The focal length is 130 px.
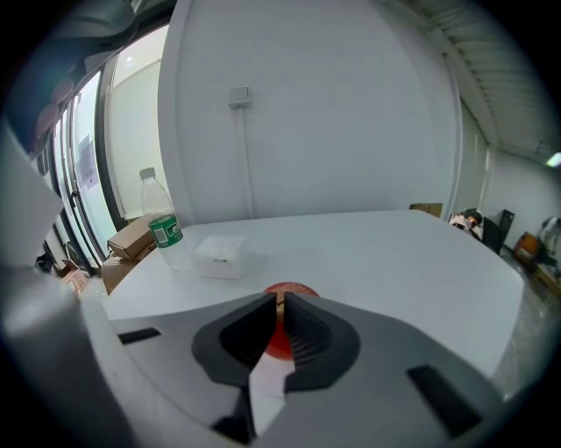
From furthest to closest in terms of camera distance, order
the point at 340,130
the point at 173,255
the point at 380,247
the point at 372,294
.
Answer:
the point at 340,130
the point at 380,247
the point at 173,255
the point at 372,294

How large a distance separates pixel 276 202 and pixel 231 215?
8.75 inches

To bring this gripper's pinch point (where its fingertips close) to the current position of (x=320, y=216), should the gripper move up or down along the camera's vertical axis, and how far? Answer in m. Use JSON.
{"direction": "up", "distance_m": 0.090}

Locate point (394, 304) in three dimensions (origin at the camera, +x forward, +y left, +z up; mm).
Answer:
(168, -193, -138)

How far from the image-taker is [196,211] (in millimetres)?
572

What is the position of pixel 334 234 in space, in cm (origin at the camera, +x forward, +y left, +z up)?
(38.3, -15.5, -2.7)

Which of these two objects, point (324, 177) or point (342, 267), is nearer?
point (342, 267)

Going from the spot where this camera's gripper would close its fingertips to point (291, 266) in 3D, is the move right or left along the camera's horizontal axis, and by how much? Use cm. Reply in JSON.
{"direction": "right", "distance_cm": 2.5}

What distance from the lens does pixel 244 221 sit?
0.518 m

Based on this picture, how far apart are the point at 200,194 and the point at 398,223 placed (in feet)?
2.758

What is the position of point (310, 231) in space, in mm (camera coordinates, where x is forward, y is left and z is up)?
(410, -87, -18)

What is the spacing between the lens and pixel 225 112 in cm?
40.9

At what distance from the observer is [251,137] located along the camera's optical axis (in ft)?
1.545

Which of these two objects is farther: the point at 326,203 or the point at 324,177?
the point at 326,203

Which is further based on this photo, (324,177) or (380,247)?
(324,177)

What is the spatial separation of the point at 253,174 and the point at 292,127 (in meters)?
0.257

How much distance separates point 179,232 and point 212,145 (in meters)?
0.407

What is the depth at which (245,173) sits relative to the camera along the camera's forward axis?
0.532 m

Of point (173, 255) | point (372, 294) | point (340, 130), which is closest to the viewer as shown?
point (372, 294)

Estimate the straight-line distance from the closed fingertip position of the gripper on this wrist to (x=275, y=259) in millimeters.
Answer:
202

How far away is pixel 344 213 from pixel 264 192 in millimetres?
359

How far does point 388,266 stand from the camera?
0.246 meters

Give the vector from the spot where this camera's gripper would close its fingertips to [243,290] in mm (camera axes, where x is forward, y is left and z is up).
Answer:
(123, 68, -68)

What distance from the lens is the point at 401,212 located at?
501 mm

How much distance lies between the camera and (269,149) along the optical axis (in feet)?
1.640

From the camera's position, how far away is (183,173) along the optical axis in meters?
0.482

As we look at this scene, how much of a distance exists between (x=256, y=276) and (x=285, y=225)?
0.234 metres
